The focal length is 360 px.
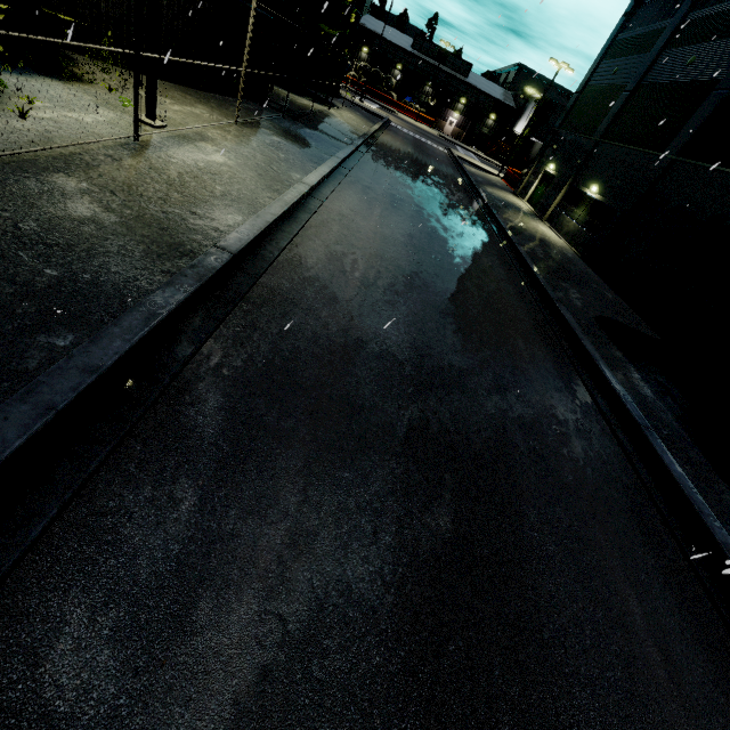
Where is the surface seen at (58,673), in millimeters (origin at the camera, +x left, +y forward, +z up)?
(1654, 1971, -1666)

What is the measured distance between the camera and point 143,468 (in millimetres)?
2926

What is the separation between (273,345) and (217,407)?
1.27 meters

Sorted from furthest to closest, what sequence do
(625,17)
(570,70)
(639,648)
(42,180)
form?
1. (570,70)
2. (625,17)
3. (42,180)
4. (639,648)

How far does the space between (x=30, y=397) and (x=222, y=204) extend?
6155mm

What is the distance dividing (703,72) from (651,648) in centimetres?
2329

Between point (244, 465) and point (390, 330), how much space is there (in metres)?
3.52

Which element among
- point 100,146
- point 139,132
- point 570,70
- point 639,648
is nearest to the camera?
point 639,648

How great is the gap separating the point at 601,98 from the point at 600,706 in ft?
105

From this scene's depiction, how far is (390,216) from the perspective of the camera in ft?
37.2

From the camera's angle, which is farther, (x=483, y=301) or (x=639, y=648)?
(x=483, y=301)

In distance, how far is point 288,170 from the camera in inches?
441

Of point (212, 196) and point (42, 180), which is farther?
point (212, 196)

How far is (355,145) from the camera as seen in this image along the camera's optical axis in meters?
16.9

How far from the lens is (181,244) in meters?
5.94

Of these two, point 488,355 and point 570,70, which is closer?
point 488,355

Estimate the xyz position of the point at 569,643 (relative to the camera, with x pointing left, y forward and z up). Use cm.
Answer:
(-181, 322, -246)

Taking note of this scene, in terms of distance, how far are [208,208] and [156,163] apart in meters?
1.40

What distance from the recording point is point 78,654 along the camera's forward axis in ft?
6.72

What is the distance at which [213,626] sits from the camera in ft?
7.76

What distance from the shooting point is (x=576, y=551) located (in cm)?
405

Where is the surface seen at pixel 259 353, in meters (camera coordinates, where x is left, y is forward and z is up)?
(1.29, 4.45, 0.15)

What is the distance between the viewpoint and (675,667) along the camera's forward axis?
3.45 metres
